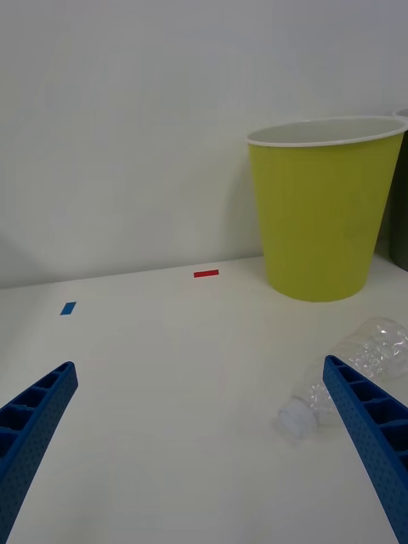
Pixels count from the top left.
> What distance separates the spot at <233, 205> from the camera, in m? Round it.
About 0.60 meters.
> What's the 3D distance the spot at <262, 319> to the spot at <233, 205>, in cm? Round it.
About 23 centimeters.
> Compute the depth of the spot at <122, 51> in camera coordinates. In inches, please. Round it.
About 19 inches.
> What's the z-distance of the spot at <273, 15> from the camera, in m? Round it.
About 0.47 meters.
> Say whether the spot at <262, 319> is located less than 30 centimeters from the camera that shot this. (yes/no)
No.
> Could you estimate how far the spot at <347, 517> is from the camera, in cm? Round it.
About 25 centimeters.
